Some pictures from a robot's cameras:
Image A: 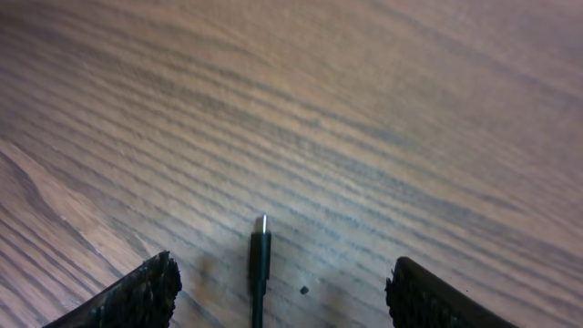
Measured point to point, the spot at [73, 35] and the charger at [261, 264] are 17.4cm apart.
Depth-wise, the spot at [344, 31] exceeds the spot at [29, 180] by 5.4cm.
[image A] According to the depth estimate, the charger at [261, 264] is 13.3cm from the camera.
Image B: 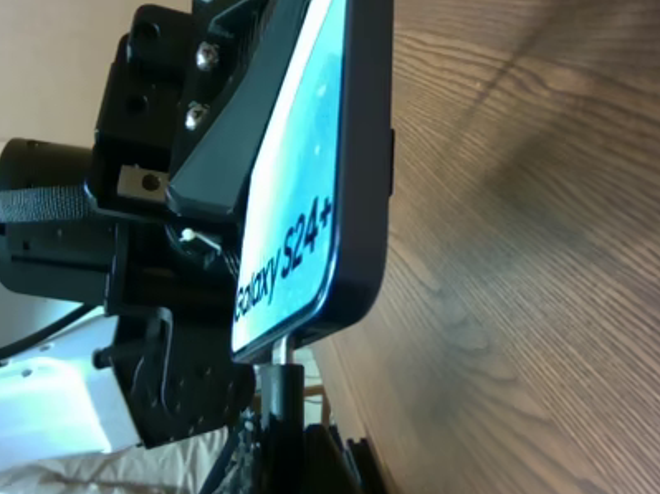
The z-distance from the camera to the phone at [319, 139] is 8.2cm.
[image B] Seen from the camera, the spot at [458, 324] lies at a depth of 36.3cm.
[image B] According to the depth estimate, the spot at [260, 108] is 13.2cm from the camera.
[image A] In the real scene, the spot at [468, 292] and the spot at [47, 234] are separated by 19.8cm, point to point.
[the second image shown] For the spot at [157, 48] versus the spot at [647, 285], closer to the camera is the spot at [157, 48].
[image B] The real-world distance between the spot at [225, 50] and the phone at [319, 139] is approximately 9.3cm.
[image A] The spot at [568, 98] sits 19.1cm from the camera.
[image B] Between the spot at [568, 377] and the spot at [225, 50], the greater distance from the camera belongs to the spot at [568, 377].
